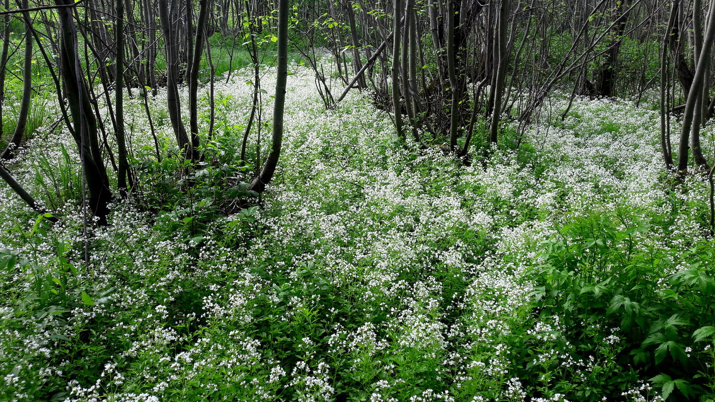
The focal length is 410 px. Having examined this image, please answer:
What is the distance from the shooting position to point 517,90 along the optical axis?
12.0 meters

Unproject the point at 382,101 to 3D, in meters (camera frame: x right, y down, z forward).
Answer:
(0.70, -2.83, 11.73)

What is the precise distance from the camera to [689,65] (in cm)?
1289

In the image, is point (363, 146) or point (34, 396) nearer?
point (34, 396)

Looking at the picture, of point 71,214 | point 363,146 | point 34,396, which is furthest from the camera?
point 363,146

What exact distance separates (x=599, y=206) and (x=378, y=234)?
2908 mm

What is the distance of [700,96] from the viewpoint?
6680 mm

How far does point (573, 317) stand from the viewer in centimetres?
342

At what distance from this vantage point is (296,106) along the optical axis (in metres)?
12.1

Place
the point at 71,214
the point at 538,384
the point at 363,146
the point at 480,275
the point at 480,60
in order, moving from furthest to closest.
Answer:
the point at 480,60
the point at 363,146
the point at 71,214
the point at 480,275
the point at 538,384

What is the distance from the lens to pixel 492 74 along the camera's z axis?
27.5ft

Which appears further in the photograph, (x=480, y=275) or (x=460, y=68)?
(x=460, y=68)

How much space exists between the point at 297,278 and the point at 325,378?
135cm

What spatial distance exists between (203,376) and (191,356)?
0.38 meters

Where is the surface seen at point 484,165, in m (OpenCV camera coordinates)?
(2.49, -0.70, 8.16)

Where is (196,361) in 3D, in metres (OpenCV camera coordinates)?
(-1.12, 1.12, 2.87)

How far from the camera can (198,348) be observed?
2975 millimetres

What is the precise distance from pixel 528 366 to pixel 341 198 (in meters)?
3.71

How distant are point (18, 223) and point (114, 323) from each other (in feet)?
7.79

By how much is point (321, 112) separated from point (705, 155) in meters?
8.67

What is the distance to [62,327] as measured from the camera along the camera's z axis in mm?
3167

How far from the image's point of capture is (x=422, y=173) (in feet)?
23.6

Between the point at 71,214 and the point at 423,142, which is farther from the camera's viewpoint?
the point at 423,142
